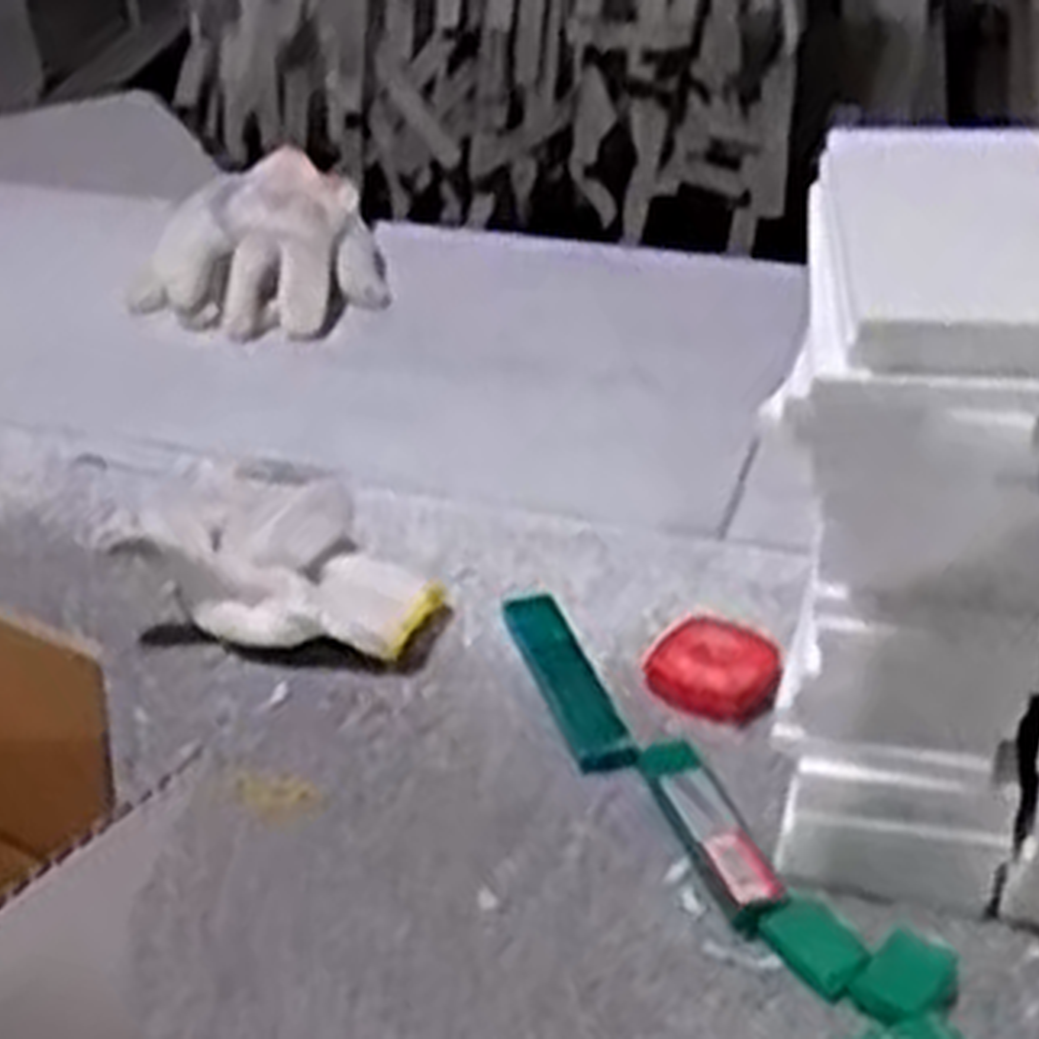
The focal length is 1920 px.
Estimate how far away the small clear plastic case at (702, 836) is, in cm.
73.4
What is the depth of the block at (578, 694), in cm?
82.4
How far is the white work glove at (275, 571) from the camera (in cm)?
87.4
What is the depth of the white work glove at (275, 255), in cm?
117.7
